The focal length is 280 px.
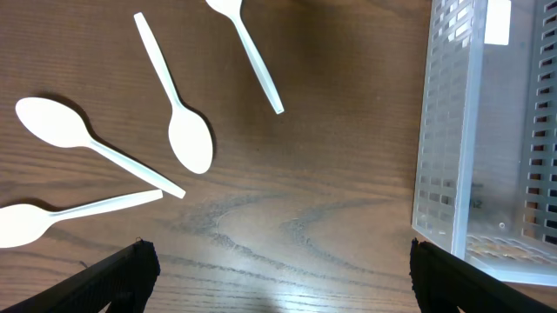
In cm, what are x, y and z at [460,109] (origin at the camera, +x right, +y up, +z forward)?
(12.9, 3.4, 20.3)

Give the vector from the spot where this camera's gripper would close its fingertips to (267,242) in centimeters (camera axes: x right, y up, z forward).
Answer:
(-1.3, -5.0, 18.2)

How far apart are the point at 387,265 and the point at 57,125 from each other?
0.350 metres

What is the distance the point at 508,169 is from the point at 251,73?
27.5cm

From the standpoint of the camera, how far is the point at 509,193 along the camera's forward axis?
0.924 ft

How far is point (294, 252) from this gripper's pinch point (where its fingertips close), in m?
0.193

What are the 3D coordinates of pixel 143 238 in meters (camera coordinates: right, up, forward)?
(-0.136, -0.080, 0.275)

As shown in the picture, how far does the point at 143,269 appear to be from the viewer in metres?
0.088

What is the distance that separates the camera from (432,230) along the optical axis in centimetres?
23.6

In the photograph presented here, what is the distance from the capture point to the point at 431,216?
0.242m

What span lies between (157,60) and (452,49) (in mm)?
265

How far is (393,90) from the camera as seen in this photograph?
281 mm

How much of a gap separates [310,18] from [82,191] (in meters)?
0.281

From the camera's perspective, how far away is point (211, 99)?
0.276 m

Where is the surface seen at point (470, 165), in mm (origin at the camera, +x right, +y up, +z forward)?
(131, -6, 196)

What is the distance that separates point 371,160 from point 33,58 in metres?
0.345

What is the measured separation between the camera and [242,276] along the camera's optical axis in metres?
0.277

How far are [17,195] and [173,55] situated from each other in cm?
20.3

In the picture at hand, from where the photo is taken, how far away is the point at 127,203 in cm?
27.3

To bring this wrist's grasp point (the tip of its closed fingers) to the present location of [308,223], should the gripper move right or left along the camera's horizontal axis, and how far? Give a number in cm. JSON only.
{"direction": "right", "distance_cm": 2.7}

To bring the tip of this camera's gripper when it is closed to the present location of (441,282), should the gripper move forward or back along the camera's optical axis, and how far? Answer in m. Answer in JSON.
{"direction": "back", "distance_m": 0.018}

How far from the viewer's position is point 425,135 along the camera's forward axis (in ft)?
0.889
